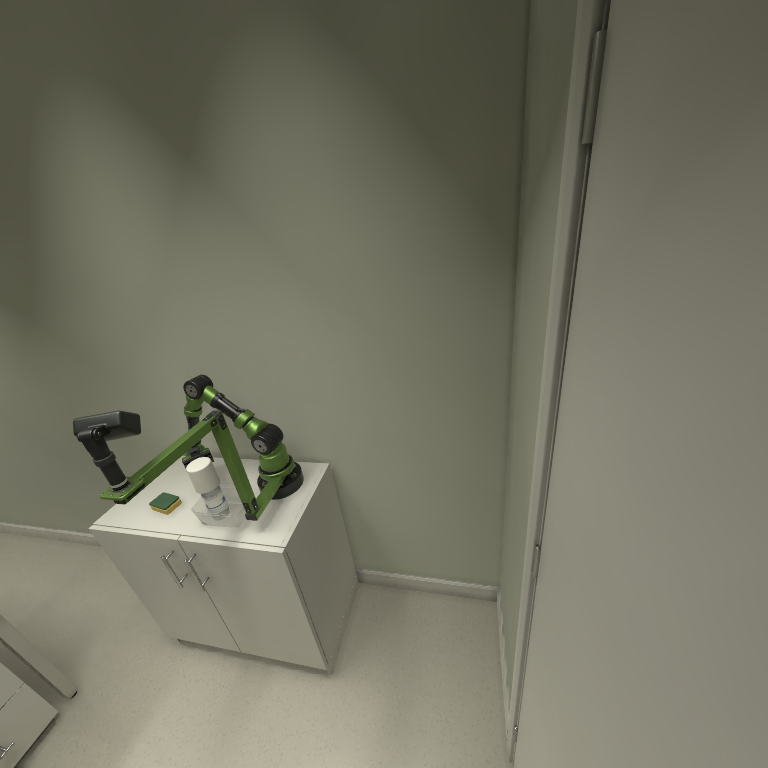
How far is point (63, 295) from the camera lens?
4.398ft

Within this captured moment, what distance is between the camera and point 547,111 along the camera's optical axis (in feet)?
1.870

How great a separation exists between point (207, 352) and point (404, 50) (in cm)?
110.7

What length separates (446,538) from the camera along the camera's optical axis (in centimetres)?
151.7

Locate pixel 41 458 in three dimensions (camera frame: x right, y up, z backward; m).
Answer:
(-1.909, -0.415, -1.913)

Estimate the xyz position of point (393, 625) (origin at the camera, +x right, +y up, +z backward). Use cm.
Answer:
(4.4, -111.8, -158.8)

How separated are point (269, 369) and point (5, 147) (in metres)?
1.078

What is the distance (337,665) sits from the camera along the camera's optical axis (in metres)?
1.473

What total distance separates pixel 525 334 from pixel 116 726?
2129 mm

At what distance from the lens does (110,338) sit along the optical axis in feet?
4.567

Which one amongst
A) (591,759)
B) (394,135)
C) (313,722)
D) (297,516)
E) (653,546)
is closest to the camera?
(653,546)

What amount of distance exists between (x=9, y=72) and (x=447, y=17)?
125.8cm

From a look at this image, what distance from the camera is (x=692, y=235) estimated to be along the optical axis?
0.206m

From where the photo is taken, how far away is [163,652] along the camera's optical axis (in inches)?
63.14

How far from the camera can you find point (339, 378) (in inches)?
49.08

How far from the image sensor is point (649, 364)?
0.256m

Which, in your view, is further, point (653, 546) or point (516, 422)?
point (516, 422)

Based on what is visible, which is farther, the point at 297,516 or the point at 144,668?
the point at 144,668

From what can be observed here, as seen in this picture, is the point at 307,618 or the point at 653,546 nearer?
the point at 653,546

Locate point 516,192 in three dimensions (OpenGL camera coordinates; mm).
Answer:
(337, 487, -872)

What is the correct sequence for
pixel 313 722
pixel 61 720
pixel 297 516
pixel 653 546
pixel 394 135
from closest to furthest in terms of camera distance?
1. pixel 653 546
2. pixel 394 135
3. pixel 297 516
4. pixel 313 722
5. pixel 61 720

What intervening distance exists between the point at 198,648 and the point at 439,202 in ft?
6.923

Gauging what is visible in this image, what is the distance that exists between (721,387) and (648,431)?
0.085m
